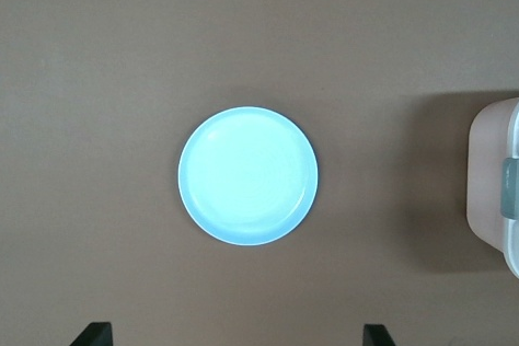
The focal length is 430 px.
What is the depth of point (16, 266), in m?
0.585
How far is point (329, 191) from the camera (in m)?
0.588
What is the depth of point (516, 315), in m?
0.629
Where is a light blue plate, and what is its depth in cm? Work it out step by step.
Pixel: (246, 175)
Endpoints: (198, 126), (297, 225)
Apparent span = √((297 - 198)² + (225 - 126)²) = 140 px
Physical span ≈ 18.7 cm
Distance from the camera = focal length · physical span / apparent span = 430 · 18.7 / 140 = 57.4 cm
